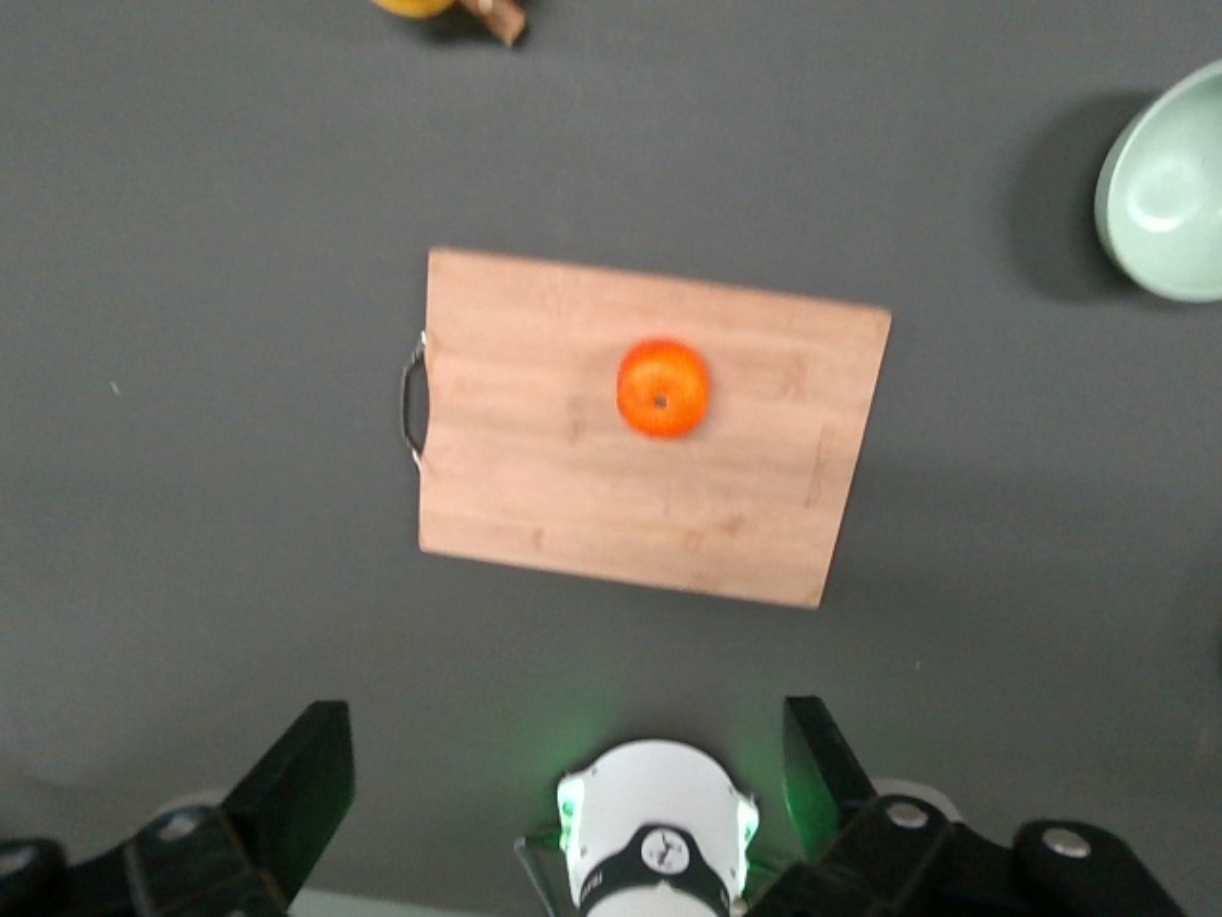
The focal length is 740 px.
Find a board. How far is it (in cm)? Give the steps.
Position in the image: (537, 476)
Edge pixels: (429, 398), (856, 459)
Span in the image = sqrt((856 - 429)^2 + (459 - 398)^2) = 431 px
Actual span: about 32.6 cm
Depth = focal length * actual span / span in the image = 740 * 32.6 / 431 = 56.0 cm
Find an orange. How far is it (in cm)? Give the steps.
Position in the image: (663, 377)
Edge pixels: (663, 339), (663, 436)
Span in the image = 436 - 339 = 97 px
Actual span: about 6.6 cm
Depth = focal length * actual span / span in the image = 740 * 6.6 / 97 = 50.4 cm
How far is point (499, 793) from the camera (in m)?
0.70
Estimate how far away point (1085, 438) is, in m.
0.55
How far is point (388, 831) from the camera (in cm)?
72.1
